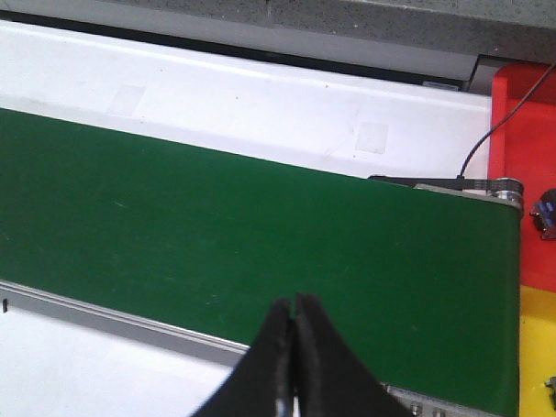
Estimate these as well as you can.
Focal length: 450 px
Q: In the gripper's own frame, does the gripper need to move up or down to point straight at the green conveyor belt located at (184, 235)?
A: down
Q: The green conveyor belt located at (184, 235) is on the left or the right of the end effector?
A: left
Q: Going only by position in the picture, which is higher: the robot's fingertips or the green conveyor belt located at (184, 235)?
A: The green conveyor belt located at (184, 235).
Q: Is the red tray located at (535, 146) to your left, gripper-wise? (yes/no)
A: No.
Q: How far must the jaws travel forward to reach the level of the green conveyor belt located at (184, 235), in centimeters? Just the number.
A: 20.6
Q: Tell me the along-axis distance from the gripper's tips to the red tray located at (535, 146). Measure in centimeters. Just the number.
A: 34.8
